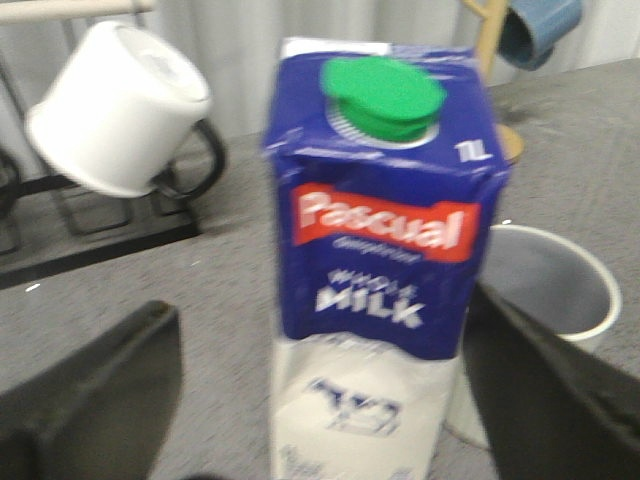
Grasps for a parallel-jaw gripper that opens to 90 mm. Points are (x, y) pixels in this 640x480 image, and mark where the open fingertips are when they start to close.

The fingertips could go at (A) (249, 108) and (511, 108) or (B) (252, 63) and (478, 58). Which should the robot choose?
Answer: A

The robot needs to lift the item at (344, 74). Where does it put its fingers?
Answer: [[313, 129], [437, 75]]

